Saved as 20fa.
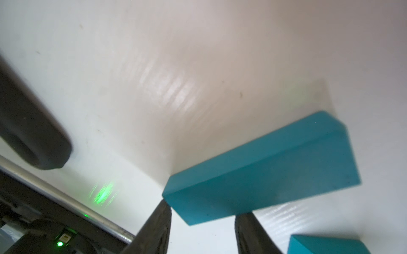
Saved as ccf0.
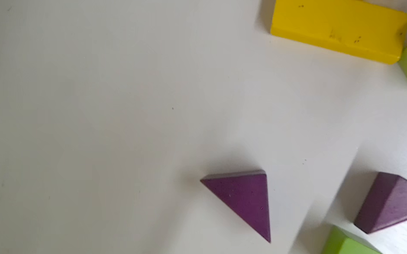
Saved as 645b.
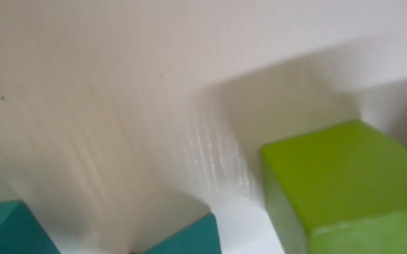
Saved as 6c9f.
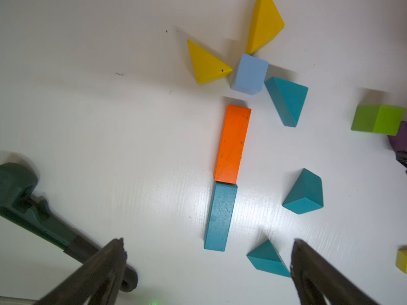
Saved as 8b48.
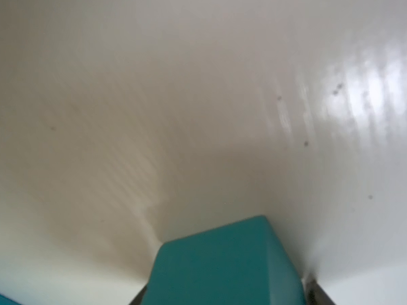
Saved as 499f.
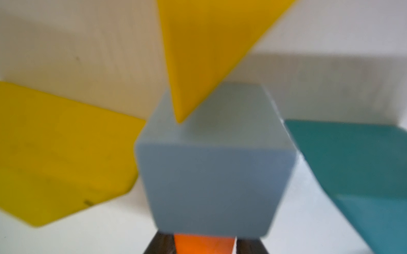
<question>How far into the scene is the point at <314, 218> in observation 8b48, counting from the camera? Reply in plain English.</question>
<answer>Estimated at 6.5 cm.</answer>
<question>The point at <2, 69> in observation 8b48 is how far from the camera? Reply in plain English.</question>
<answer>Around 5.6 cm.</answer>
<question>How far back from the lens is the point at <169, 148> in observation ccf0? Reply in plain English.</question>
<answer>Maybe 21.2 cm.</answer>
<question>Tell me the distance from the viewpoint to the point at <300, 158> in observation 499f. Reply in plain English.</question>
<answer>6.9 cm, roughly.</answer>
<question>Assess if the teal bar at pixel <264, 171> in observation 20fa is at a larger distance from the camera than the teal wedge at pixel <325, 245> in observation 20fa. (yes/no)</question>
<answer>no</answer>
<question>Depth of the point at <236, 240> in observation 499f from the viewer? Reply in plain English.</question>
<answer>I'd estimate 8.5 cm.</answer>
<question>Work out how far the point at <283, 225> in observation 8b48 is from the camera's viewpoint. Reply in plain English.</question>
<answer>6.9 cm.</answer>
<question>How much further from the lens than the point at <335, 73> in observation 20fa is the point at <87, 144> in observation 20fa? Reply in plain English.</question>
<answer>The point at <87, 144> in observation 20fa is farther by 4.1 cm.</answer>
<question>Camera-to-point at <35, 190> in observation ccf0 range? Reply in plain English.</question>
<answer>Roughly 22.7 cm.</answer>
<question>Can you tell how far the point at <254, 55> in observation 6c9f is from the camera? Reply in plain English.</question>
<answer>Roughly 20.1 cm from the viewpoint.</answer>
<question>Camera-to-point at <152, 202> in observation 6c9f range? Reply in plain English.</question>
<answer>The depth is 23.5 cm.</answer>
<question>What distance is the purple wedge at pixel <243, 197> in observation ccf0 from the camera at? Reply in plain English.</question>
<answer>18.5 cm.</answer>
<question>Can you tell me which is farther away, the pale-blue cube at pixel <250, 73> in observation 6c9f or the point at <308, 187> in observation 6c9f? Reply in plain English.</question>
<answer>The point at <308, 187> in observation 6c9f.</answer>
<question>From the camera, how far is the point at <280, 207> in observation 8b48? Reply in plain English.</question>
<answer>About 6.5 cm from the camera.</answer>
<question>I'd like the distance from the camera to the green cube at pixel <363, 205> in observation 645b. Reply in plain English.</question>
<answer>Somewhere near 4.7 cm.</answer>
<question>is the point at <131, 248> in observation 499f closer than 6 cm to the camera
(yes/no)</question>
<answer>no</answer>
